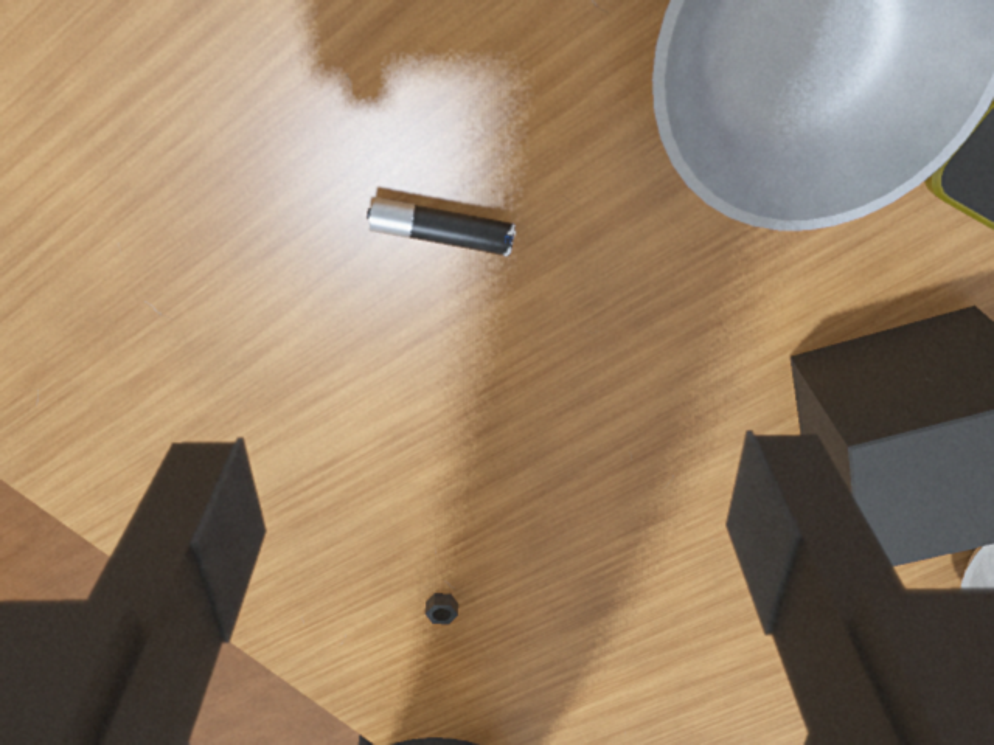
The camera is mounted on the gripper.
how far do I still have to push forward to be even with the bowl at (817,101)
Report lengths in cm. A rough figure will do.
12cm.
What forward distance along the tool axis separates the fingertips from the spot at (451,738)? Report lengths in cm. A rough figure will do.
13cm.
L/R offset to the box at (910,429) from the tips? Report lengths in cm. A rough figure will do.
12cm right.
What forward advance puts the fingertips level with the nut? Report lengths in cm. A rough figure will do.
13cm.
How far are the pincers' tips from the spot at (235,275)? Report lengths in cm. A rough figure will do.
15cm.
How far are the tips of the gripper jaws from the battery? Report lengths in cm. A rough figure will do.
12cm.
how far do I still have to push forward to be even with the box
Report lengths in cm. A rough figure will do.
8cm.
